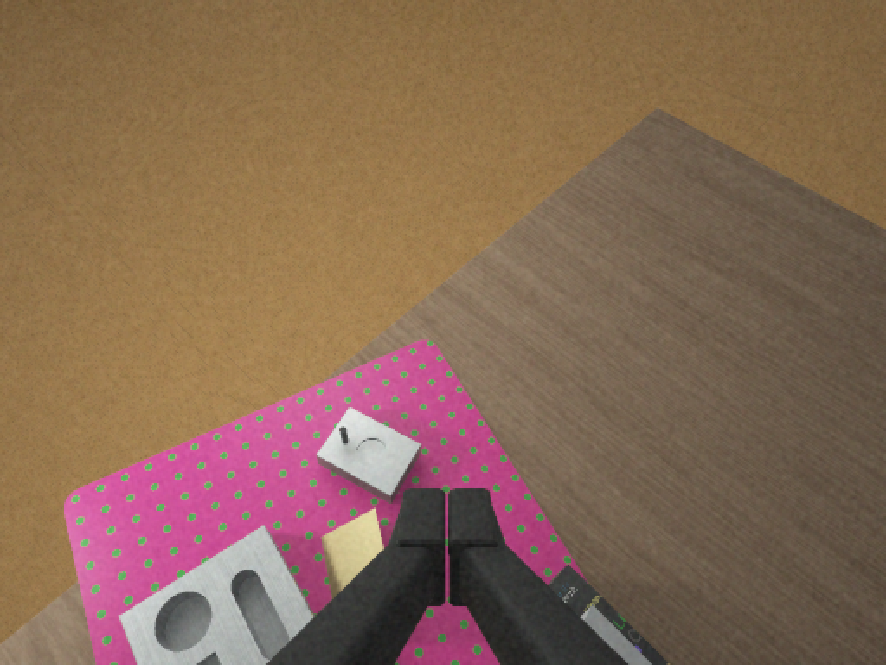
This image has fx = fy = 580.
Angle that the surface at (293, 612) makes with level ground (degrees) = 0
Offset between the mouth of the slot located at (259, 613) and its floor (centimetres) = 2.6
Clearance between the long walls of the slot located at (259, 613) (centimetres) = 2.2
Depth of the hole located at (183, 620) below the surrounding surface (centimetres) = 2.4
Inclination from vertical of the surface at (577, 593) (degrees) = 90
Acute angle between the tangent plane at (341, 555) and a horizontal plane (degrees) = 40
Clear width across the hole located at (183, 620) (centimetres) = 4.0
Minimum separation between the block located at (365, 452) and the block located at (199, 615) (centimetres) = 7.0
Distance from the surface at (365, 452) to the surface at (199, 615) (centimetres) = 17.8
